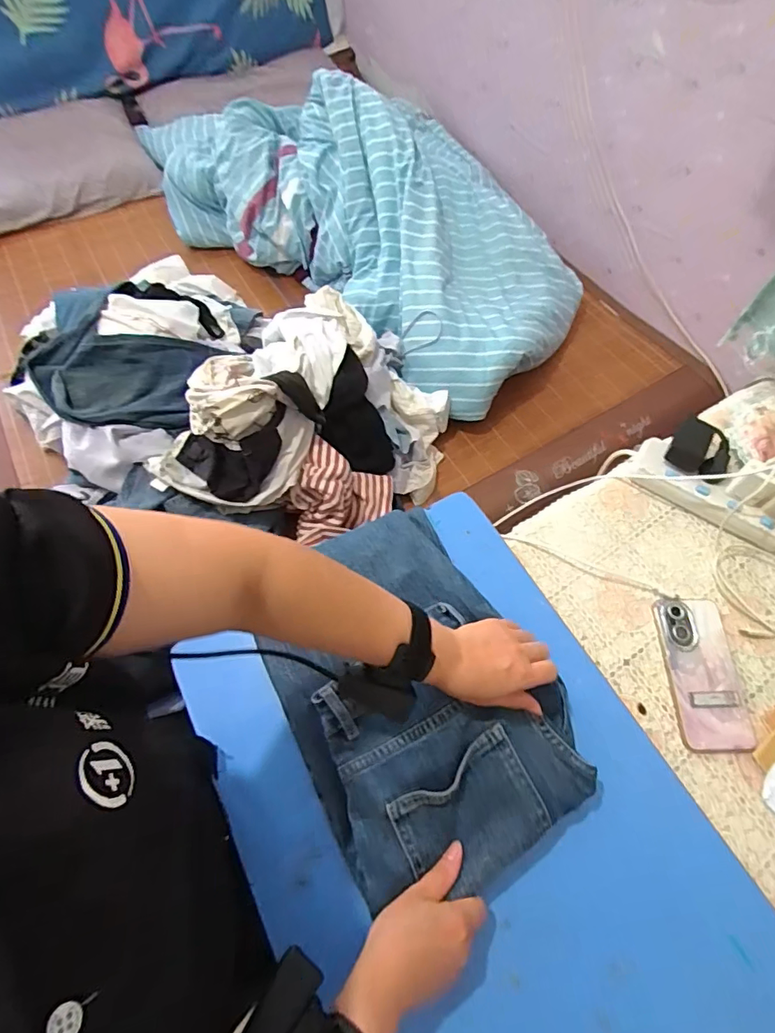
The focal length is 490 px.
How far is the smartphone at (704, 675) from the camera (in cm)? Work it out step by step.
Edge pixels: (683, 600), (721, 753)
Physical size across the view ≈ 17.8 cm
Size in the image = √((721 - 683)² + (753 - 600)²) = 158 px
Distance = focal length · physical size / size in the image = 490 · 17.8 / 158 = 55.2 cm
